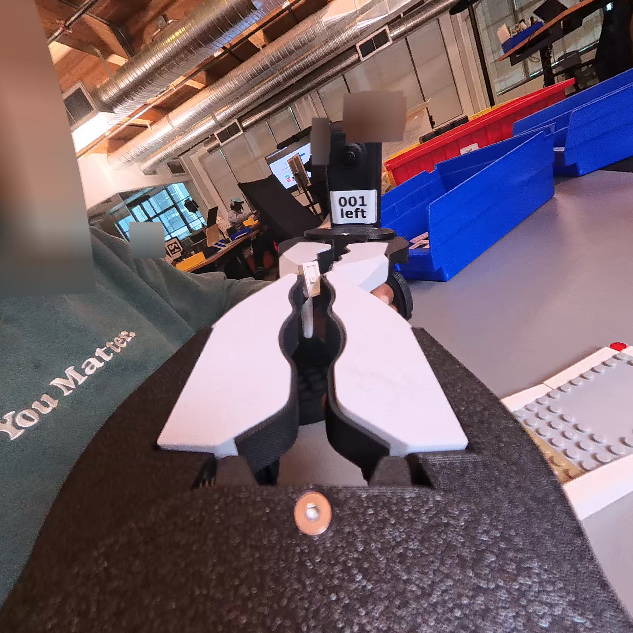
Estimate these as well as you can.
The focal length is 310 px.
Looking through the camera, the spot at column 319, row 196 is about 2.986 m away.
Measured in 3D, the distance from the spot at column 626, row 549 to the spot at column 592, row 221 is 0.364 m.
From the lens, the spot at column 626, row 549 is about 0.132 m away.
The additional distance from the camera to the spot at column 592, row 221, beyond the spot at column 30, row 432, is 0.165 m.
